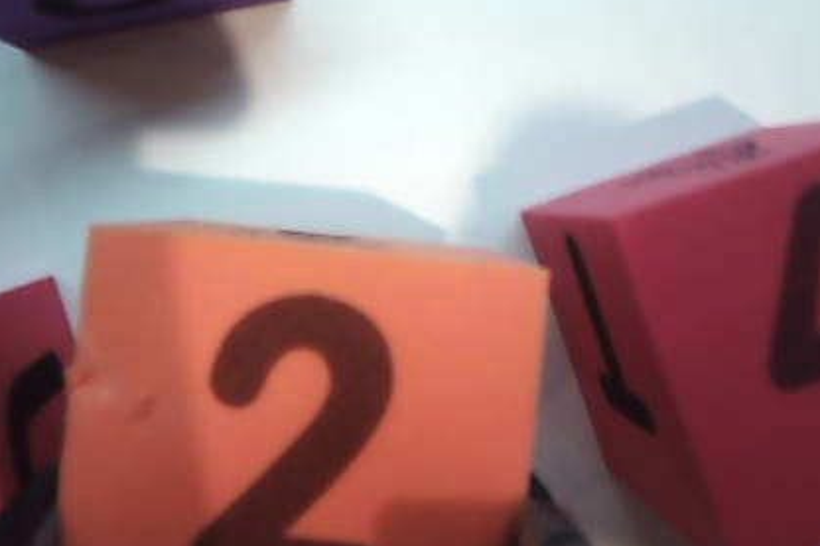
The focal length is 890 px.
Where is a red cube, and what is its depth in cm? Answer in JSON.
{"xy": [775, 294], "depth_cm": 12.0}
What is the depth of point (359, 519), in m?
0.091
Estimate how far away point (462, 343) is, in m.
0.093
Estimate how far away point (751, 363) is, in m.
0.119
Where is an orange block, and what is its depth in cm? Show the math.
Pixel: (302, 409)
Endpoints: (70, 413), (530, 453)
Span in the image = sqrt((530 - 70)**2 + (453 - 413)**2) = 462 px
Actual span ~ 4.7 cm
Depth = focal length * actual span / span in the image = 890 * 4.7 / 462 = 9.1 cm
